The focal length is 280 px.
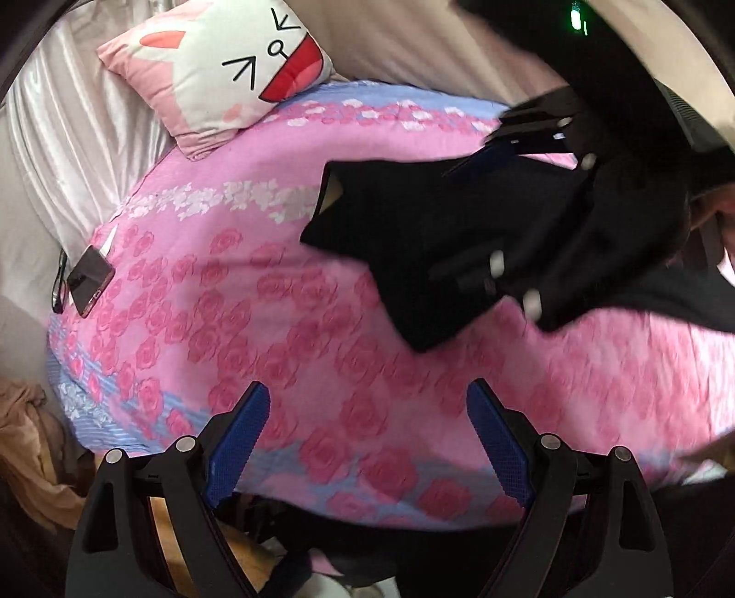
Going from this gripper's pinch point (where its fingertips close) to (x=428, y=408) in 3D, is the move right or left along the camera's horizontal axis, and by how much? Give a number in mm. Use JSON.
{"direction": "right", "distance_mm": 39}

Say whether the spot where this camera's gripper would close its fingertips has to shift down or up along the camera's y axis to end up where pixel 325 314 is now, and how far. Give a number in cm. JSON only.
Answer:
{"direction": "up", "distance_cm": 3.1}

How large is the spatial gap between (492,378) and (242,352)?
0.18 meters

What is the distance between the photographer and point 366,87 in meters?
0.48

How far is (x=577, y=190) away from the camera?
0.07 metres

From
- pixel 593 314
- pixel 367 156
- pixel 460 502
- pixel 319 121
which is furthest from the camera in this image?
pixel 319 121

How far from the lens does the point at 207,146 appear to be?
37.8cm

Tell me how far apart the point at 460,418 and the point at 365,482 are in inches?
2.91

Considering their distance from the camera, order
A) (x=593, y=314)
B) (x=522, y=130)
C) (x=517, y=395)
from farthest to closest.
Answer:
(x=593, y=314), (x=517, y=395), (x=522, y=130)

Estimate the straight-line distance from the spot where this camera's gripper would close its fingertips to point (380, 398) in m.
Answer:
0.06

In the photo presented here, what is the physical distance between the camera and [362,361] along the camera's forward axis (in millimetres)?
193

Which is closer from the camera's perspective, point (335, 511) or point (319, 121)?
point (335, 511)

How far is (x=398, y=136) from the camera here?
36.2 centimetres

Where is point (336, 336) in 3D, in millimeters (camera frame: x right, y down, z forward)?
(-23, 20, 203)

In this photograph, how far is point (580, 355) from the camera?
188 mm

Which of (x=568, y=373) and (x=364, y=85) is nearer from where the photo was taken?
(x=568, y=373)

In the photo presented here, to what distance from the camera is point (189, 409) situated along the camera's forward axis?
0.17m

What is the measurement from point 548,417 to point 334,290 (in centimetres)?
19.2

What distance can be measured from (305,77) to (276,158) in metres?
0.27

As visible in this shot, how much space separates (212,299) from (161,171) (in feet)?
1.25

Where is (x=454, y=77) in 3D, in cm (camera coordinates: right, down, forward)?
(17.5, -47.2, 41.4)

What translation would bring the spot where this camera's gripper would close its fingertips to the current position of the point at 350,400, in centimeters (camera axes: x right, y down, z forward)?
(-1.2, 2.5, 4.9)

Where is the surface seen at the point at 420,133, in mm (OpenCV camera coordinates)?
(78, -267, 367)

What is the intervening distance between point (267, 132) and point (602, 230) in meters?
0.50

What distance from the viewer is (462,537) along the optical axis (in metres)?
0.13

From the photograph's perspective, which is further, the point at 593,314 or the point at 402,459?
the point at 593,314

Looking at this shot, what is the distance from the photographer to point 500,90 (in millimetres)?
409
